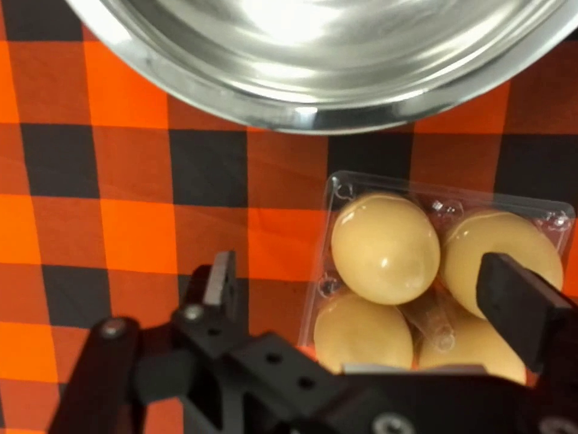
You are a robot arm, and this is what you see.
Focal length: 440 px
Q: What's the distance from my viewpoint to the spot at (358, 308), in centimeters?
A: 20.2 centimeters
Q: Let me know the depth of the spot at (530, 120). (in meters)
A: 0.210 meters
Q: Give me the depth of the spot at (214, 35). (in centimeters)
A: 19.3 centimeters
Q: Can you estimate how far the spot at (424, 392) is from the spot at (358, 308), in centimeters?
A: 11.0 centimeters
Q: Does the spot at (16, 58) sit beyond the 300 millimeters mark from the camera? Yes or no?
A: no
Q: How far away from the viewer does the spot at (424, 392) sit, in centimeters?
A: 9.2 centimeters
